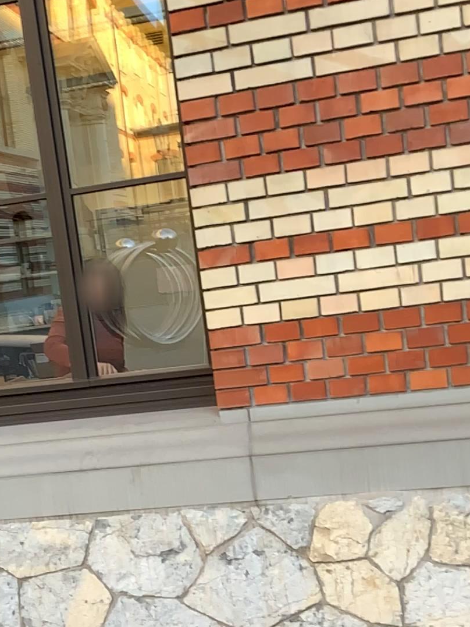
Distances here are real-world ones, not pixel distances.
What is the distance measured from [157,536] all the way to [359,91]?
1633 millimetres

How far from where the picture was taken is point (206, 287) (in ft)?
10.5

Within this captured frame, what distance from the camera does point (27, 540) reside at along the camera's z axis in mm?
3220

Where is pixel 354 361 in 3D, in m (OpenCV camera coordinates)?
(0.40, 0.16, 3.14)

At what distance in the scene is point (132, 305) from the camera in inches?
165

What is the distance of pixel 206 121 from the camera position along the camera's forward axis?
10.3 feet

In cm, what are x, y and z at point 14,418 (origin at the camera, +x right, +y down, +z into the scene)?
(-83, 39, 339)

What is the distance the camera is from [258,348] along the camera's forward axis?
318 centimetres

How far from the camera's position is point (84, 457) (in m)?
3.22

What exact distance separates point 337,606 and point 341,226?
4.17 feet

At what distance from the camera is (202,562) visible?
315 cm

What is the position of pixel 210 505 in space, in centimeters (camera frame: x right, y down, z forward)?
(-8, 66, 313)

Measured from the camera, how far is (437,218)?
3058 mm

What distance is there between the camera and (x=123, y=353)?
423 cm
